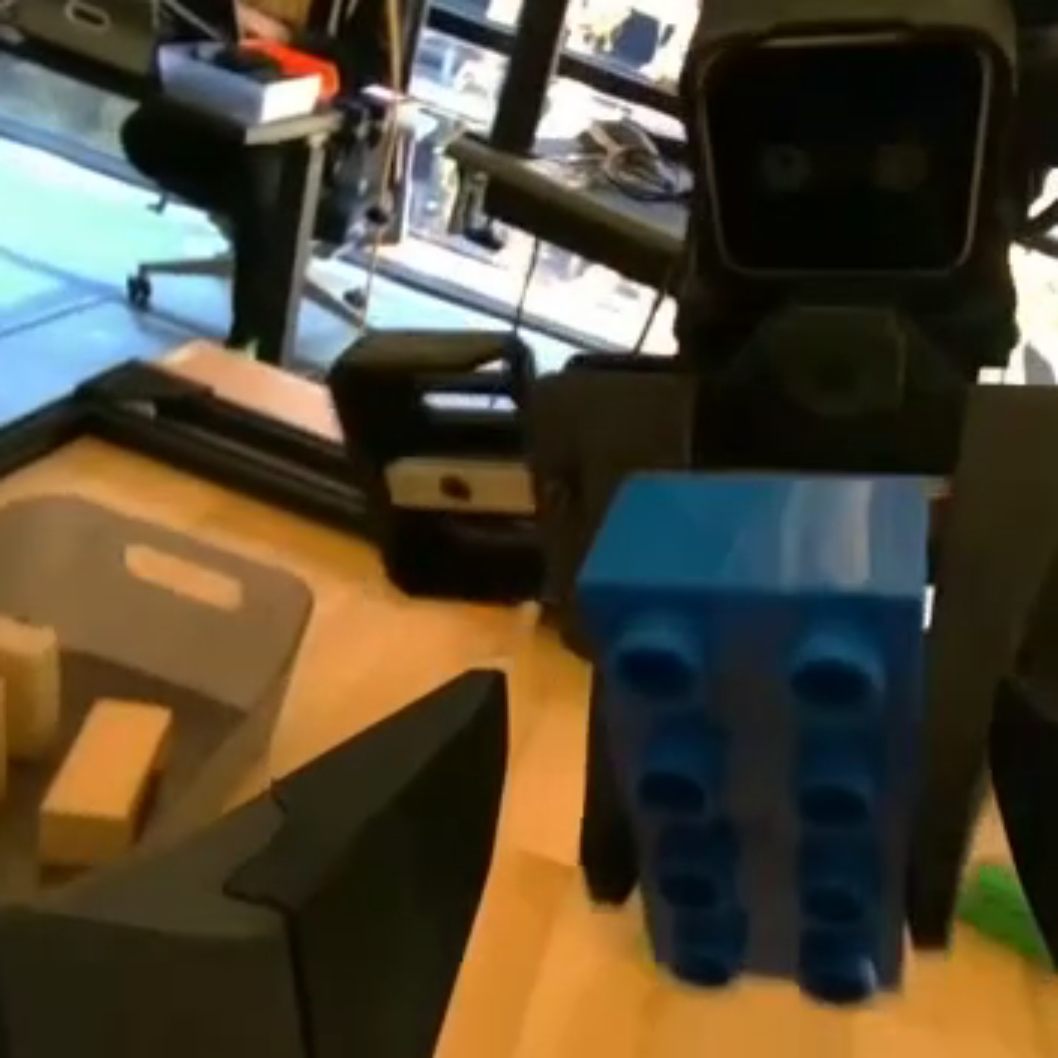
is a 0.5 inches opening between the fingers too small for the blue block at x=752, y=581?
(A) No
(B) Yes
(B)
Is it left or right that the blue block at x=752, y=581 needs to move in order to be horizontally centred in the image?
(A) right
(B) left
(B)
